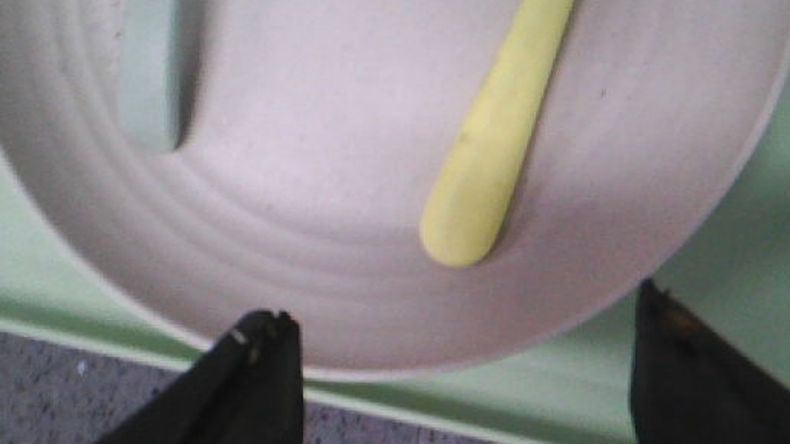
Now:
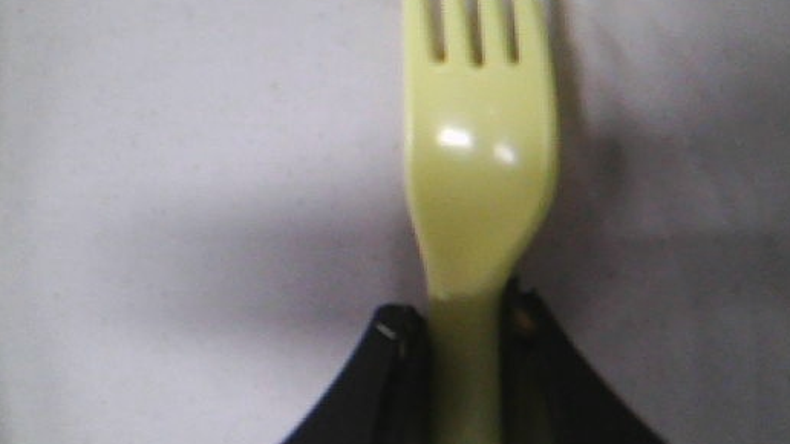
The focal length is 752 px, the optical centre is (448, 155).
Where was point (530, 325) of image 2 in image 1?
on the gripper
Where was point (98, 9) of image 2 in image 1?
out of view
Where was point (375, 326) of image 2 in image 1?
on the gripper
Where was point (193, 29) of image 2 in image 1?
out of view
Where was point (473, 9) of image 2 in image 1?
out of view
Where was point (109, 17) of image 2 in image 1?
out of view
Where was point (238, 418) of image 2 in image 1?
out of view
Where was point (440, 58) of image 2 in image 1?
out of view
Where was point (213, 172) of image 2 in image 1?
out of view
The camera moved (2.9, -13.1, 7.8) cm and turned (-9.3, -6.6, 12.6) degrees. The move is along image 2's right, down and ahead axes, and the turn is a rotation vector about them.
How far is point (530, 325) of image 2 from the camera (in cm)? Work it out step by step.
Match in image 1: it moves with the camera, so can't triangulate
Depth: about 10.3 cm
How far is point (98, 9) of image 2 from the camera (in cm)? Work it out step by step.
Match in image 1: out of view, so can't triangulate
Depth: about 12.8 cm
